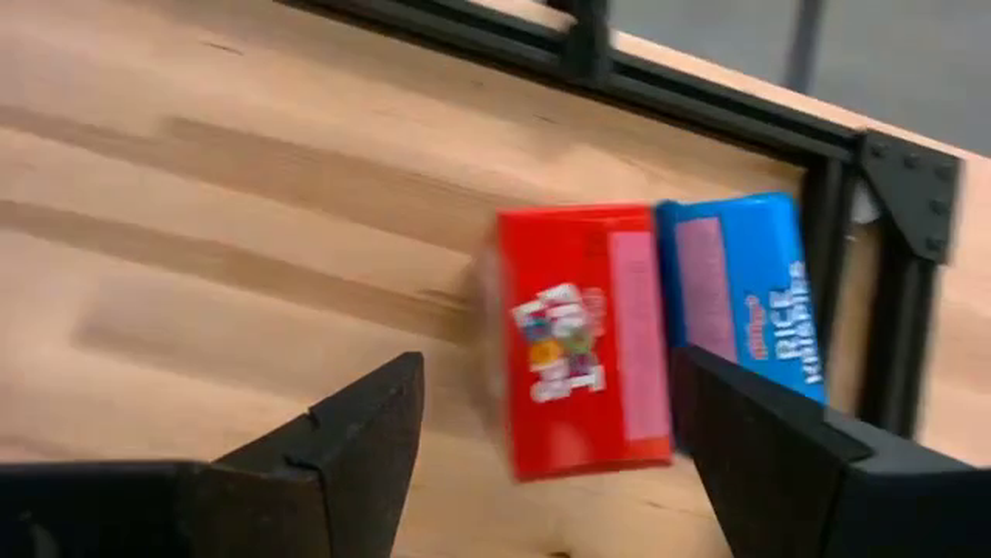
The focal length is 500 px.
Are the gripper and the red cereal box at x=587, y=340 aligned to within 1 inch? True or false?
True
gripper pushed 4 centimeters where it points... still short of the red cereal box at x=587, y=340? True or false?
False
